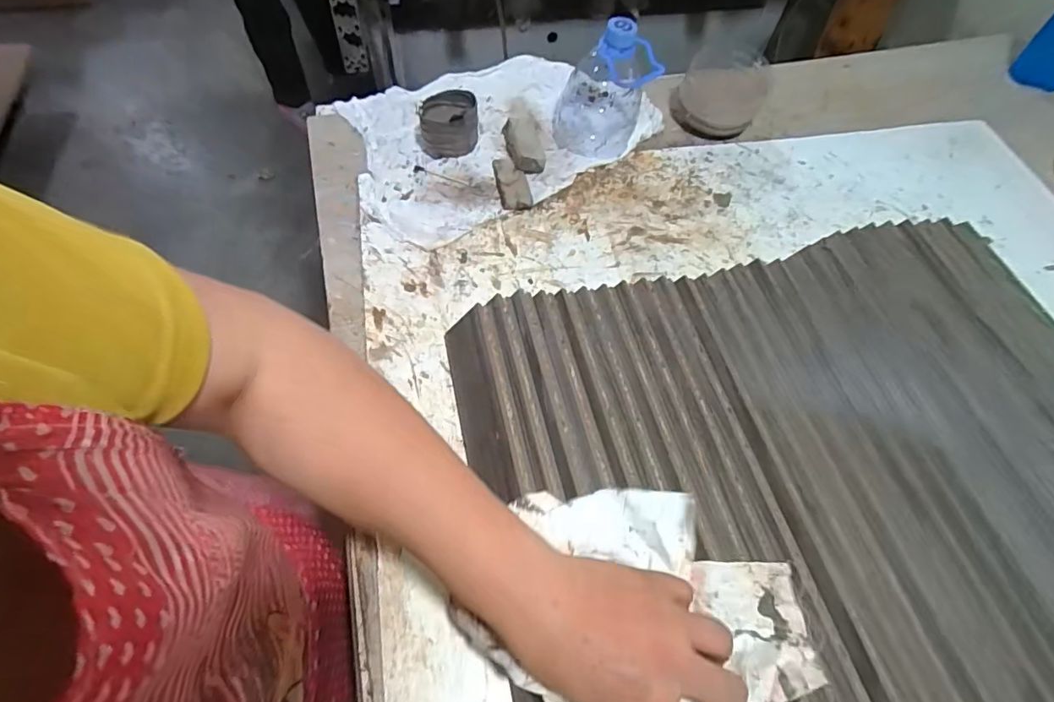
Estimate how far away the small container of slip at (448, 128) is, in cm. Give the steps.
Edge pixels: (448, 89), (448, 158)
True size ~ 7.8 cm
Apparent size = 158 - 89 = 69 px
Focal length ~ 510 px
Distance = focal length * true size / apparent size = 510 * 7.8 / 69 = 57.7 cm
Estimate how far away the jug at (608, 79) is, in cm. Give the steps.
Edge pixels: (635, 20), (570, 152)
True size ~ 16.3 cm
Apparent size = sqrt((635 - 570)**2 + (152 - 20)**2) = 147 px
Distance = focal length * true size / apparent size = 510 * 16.3 / 147 = 56.6 cm
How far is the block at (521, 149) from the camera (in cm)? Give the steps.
Edge pixels: (518, 118), (530, 174)
True size ~ 6.5 cm
Apparent size = sqrt((530 - 518)**2 + (174 - 118)**2) = 57 px
Distance = focal length * true size / apparent size = 510 * 6.5 / 57 = 58.2 cm
